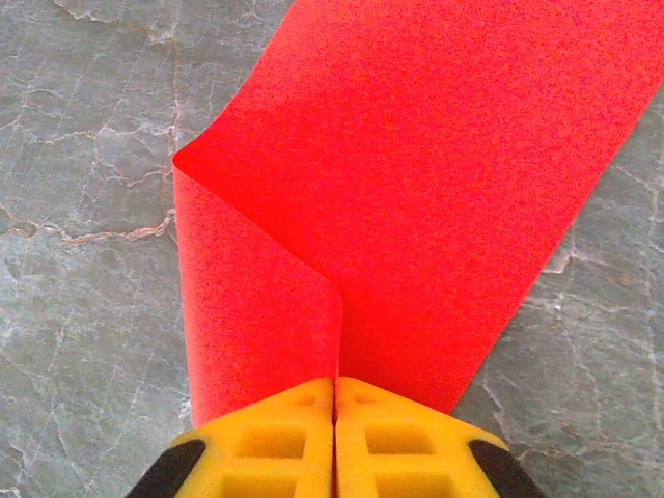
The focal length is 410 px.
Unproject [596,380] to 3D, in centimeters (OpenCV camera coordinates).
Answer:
(5.3, 2.7, 8.2)

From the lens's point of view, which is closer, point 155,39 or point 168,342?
point 168,342

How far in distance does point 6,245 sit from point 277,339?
10.9cm

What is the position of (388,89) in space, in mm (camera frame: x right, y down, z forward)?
(14, -40, 104)

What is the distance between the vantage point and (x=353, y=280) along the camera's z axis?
0.097 meters

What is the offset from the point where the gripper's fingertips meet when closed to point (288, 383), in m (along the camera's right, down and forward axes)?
(-0.012, -0.002, 0.003)

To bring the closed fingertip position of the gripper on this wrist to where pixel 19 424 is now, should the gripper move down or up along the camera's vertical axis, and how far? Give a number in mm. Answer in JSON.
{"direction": "down", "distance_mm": 19}

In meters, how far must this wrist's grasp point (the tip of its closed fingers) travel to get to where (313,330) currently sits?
0.016

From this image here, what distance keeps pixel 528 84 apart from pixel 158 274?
0.110 m

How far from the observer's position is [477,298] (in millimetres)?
89

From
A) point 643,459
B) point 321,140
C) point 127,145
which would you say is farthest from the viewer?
point 127,145

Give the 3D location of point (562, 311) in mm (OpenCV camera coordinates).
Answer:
(48, 14, 86)

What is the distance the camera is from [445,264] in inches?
3.60

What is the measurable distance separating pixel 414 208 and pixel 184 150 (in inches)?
2.86

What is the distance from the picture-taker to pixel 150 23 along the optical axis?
0.141 meters

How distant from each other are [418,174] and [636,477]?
7.5cm

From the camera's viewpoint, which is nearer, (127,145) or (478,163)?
(478,163)

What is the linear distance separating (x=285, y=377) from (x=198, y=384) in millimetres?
25

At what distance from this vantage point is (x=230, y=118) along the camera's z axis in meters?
0.120

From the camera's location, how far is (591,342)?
0.274 ft

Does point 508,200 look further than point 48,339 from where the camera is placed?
No

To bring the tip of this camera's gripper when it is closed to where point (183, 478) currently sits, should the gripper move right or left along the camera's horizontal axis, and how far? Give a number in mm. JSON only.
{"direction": "left", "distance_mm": 21}

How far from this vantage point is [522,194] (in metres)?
0.090

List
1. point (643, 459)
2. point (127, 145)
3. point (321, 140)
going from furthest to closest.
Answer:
1. point (127, 145)
2. point (321, 140)
3. point (643, 459)

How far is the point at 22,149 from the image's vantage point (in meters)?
0.146

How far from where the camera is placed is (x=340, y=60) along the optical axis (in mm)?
111

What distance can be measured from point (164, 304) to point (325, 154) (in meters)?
0.062
